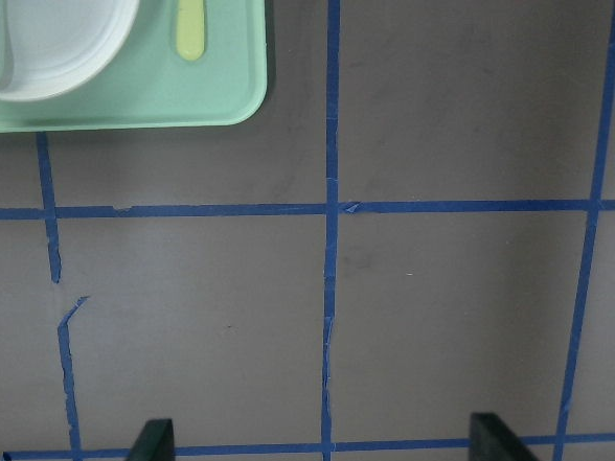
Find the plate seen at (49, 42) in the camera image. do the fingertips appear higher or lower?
In the camera image, the fingertips appear lower than the plate seen at (49, 42).
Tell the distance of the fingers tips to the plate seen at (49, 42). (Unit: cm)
Estimated at 36.7 cm.
